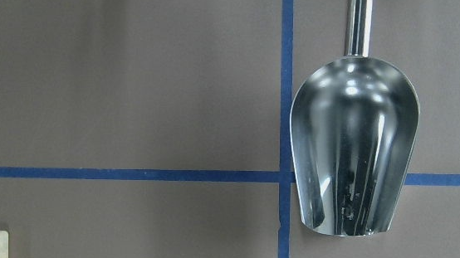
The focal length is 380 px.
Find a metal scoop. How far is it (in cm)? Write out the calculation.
Position in the image: (354, 149)
Edge pixels: (295, 95), (416, 95)
Span in pixels = 416 - 295 = 121 px
Real span ≈ 9.0 cm
Distance = focal length * real span / span in pixels = 380 * 9.0 / 121 = 28.3 cm
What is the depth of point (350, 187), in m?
0.313
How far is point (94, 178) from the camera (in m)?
0.358
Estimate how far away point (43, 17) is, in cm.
36.8
